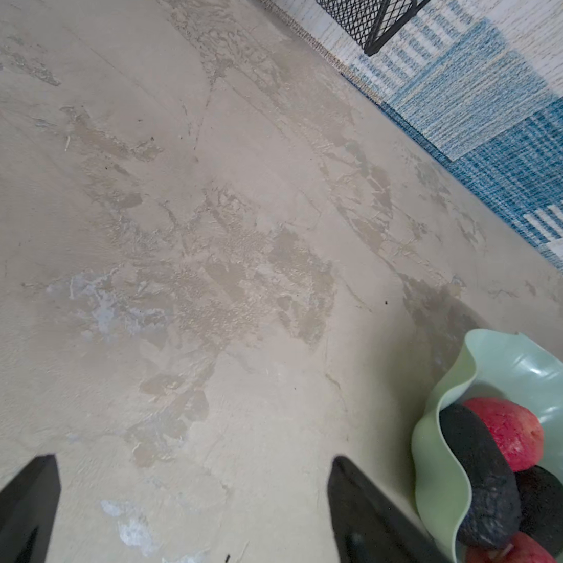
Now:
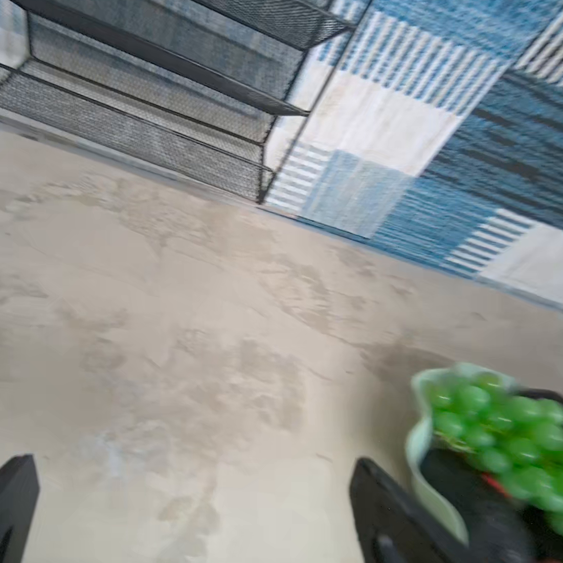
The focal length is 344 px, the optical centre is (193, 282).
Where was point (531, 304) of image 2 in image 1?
out of view
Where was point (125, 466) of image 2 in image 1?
[116, 324]
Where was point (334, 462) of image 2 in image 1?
[342, 388]
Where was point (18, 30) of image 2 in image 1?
out of view
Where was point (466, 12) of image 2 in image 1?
out of view
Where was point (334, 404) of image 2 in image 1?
[359, 330]
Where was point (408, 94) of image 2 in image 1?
out of view
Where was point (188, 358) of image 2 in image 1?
[216, 226]
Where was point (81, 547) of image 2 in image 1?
[49, 394]
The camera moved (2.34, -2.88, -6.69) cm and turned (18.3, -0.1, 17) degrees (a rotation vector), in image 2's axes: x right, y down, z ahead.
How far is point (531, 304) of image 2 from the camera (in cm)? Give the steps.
Match in image 1: out of view, so can't triangulate
Depth ≈ 58.2 cm
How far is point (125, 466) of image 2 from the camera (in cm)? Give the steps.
Match in image 1: (116, 324)
Lens distortion: small, but non-square pixels can throw off triangulation
Depth ≈ 26.2 cm
